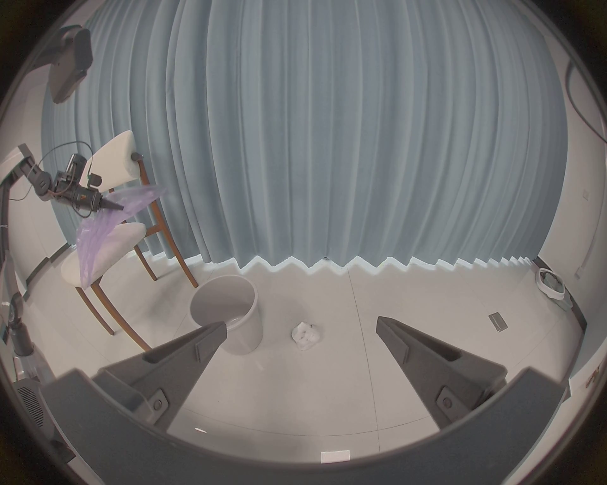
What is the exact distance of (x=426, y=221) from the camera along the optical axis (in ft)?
2.309

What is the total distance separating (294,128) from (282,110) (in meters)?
0.098

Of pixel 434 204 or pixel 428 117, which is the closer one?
pixel 428 117

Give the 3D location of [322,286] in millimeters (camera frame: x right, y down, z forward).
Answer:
(97, 210, 777)

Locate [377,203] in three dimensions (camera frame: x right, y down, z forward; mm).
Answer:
(348, -184, 705)

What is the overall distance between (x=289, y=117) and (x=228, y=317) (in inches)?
33.25

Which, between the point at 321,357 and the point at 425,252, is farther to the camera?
the point at 425,252

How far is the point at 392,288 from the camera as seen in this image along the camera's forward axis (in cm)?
73.1

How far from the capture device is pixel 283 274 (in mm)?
861

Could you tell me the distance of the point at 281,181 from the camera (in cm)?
69.7

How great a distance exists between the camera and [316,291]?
2.478 ft

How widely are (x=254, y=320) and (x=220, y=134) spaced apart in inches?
27.42

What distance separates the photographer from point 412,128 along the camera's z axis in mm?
473

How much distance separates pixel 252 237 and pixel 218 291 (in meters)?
0.392

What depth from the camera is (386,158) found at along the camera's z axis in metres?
0.591

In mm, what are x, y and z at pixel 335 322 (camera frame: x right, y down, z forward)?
(131, 319, 612)

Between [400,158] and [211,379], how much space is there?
1084 millimetres

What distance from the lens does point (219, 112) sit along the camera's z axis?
1.608 feet

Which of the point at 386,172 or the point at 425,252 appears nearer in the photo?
the point at 386,172

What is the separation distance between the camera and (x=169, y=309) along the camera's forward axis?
2.086 ft

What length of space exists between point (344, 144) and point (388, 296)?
27.30 inches
